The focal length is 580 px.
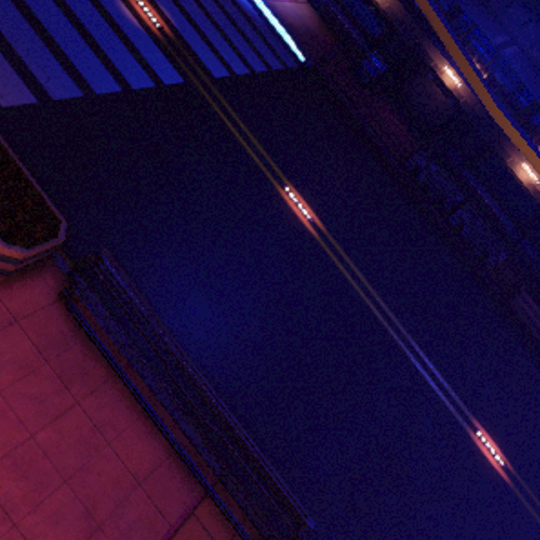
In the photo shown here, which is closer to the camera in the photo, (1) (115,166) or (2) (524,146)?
(2) (524,146)

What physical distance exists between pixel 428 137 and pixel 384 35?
4.66 metres

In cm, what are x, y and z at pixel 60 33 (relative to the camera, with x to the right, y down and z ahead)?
(-444, -515, 1298)

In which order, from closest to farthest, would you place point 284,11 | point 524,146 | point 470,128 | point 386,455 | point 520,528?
point 524,146, point 386,455, point 520,528, point 284,11, point 470,128

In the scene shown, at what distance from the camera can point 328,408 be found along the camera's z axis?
1242 cm

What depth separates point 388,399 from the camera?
13751 mm

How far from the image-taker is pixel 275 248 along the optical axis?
1392cm

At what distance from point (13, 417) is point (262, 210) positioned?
720 cm

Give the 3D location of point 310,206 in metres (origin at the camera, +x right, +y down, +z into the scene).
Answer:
(1.11, -1.74, 15.75)

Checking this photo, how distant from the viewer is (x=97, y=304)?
947cm

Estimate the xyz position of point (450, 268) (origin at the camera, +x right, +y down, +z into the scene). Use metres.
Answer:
(6.10, -0.04, 19.31)

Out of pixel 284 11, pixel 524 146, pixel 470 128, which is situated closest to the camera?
pixel 524 146

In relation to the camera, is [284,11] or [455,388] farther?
[284,11]

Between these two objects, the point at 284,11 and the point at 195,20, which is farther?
the point at 284,11

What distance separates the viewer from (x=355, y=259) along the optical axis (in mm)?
15854

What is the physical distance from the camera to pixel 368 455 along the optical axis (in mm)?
12467

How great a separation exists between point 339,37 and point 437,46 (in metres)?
4.30

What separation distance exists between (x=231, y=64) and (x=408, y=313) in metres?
8.83

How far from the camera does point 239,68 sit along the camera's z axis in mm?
17120

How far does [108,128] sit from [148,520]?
23.8ft

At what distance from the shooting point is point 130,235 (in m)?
11.4

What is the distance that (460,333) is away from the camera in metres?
17.5

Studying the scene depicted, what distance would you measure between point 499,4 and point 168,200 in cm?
1531
